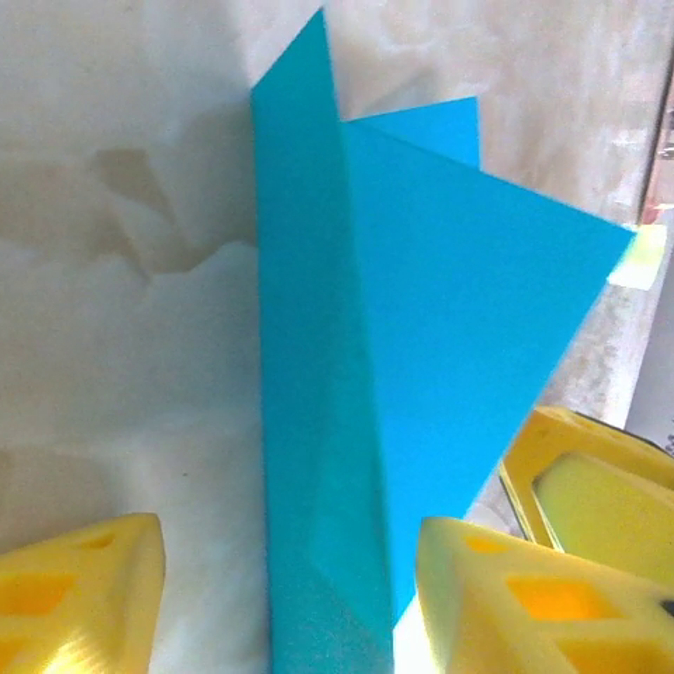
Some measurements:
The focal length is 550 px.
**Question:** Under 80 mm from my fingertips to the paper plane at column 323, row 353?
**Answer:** yes

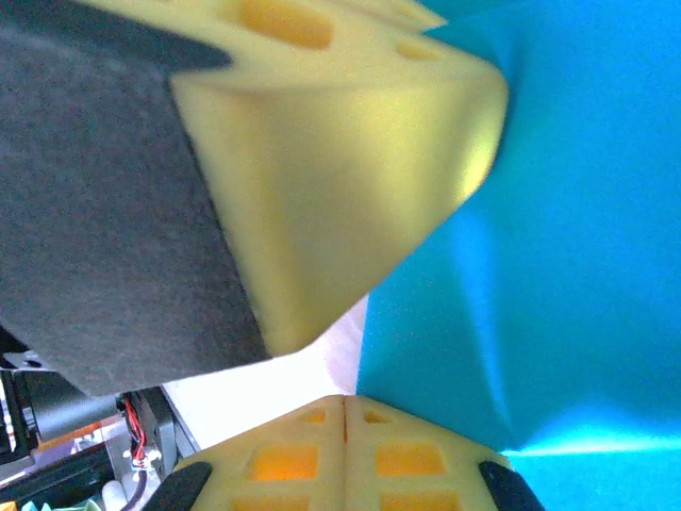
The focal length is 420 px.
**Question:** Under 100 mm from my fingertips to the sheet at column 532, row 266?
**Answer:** yes

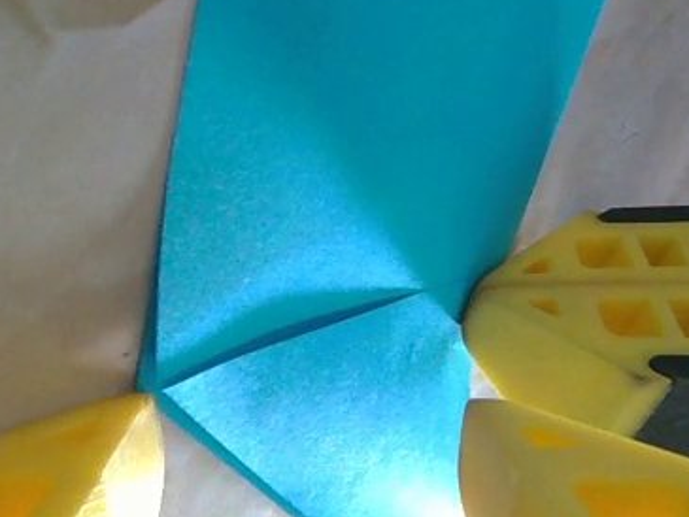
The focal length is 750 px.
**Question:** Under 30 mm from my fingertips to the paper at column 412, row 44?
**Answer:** no

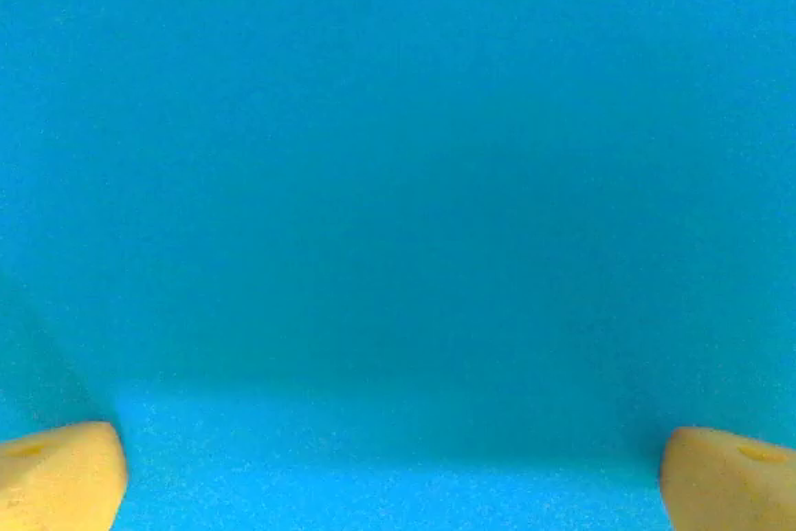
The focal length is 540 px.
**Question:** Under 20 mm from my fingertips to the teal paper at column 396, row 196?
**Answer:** no

